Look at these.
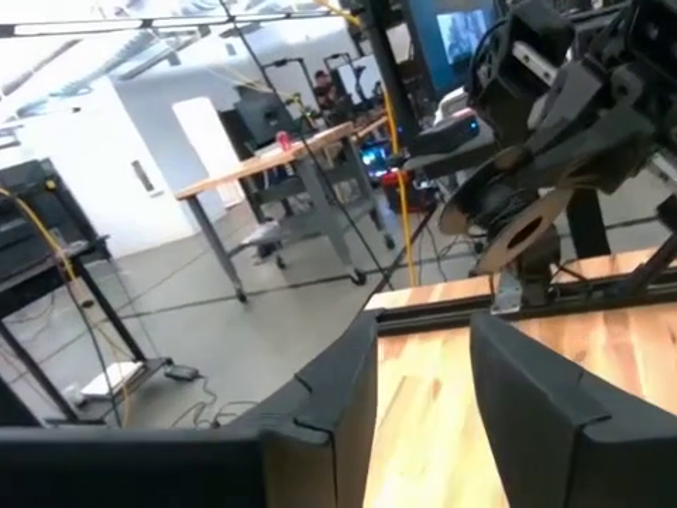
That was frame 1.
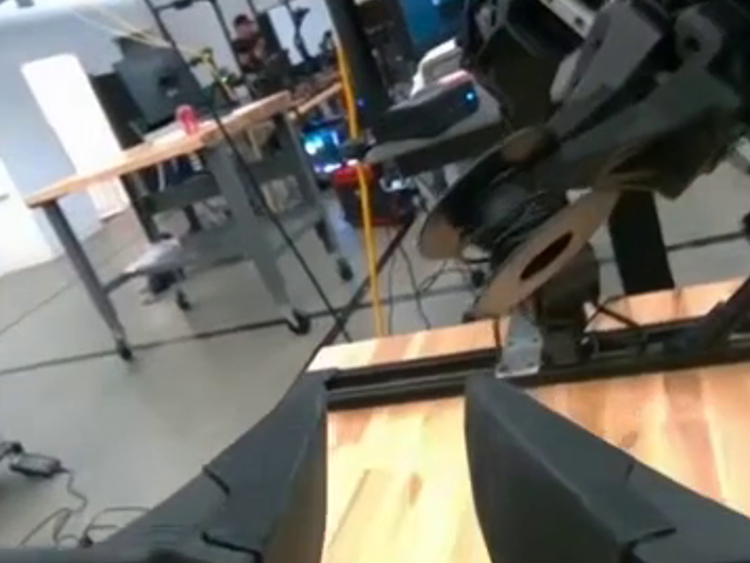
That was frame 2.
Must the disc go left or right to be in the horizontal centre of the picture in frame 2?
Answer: left
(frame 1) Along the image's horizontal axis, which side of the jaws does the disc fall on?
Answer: right
